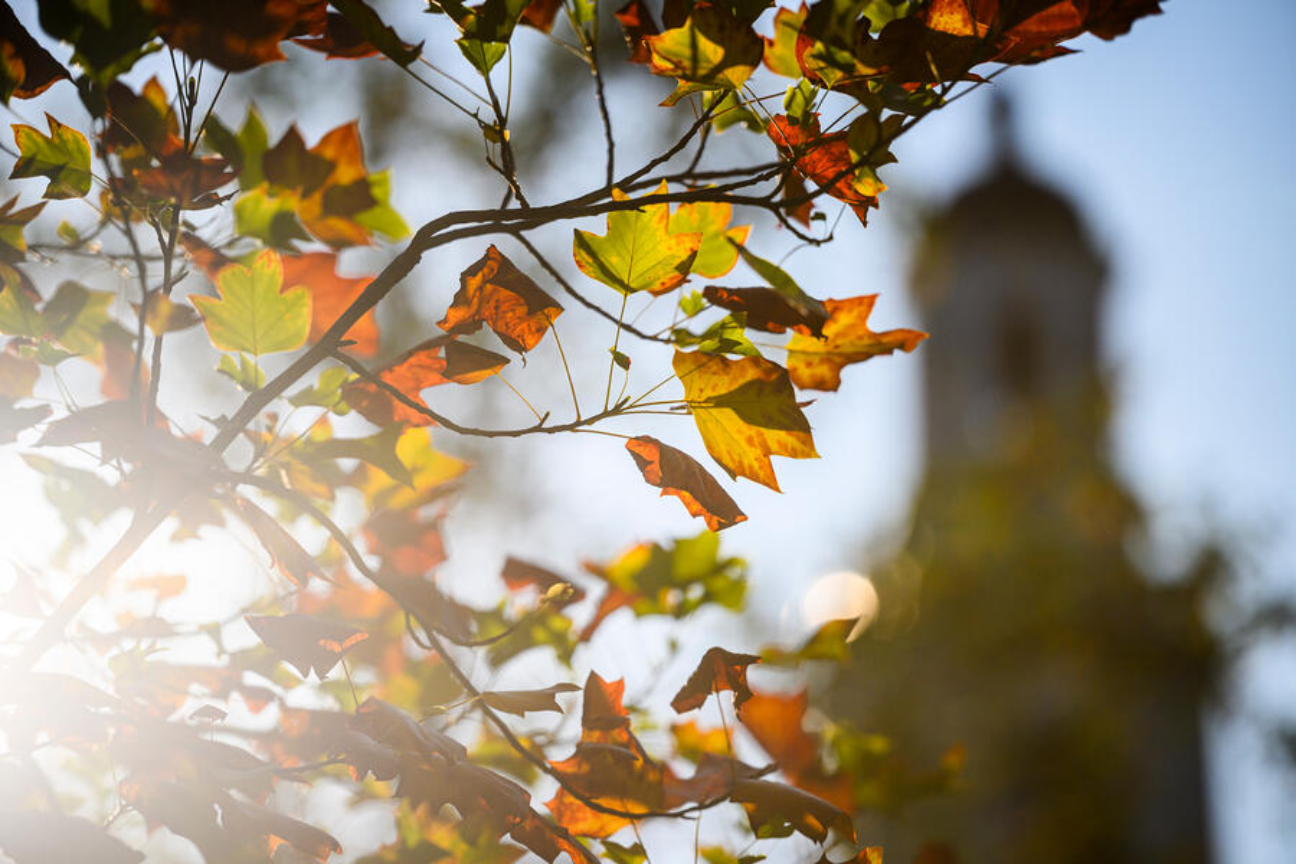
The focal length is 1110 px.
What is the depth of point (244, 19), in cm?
73.4
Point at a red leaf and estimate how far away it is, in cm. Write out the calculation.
Pixel: (306, 640)
Edge pixels: (244, 619), (353, 647)
Size in pixels = √((353 − 244)² + (647 − 619)²) = 113 px
Real size ≈ 8.0 cm
Depth = focal length × real size ÷ size in pixels = 1110 × 8.0 ÷ 113 = 78.6 cm
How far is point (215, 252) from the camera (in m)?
0.925
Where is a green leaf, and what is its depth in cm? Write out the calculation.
Pixel: (637, 249)
Edge pixels: (572, 252), (700, 245)
Size in pixels = √((700 − 572)² + (252 − 245)²) = 128 px
Real size ≈ 9.5 cm
Depth = focal length × real size ÷ size in pixels = 1110 × 9.5 ÷ 128 = 82.4 cm
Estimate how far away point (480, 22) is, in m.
0.784
